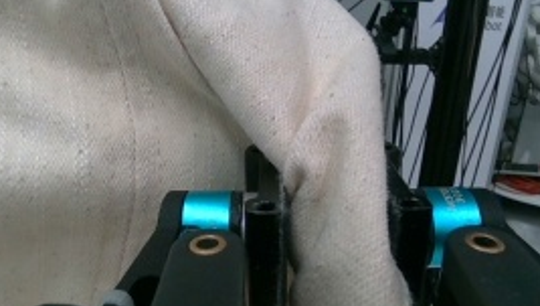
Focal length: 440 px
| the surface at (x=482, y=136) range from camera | 89 inches. |
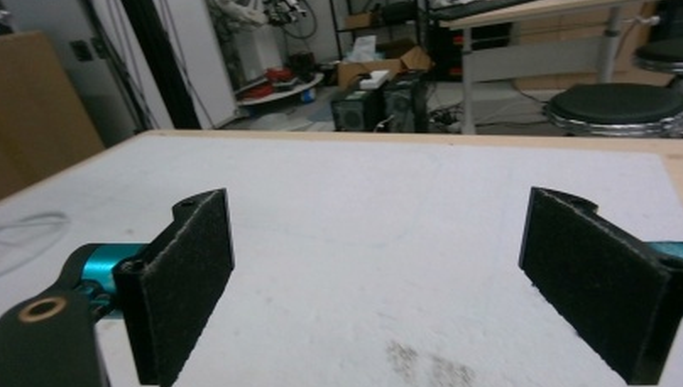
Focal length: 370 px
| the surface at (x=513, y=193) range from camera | 13 inches. |
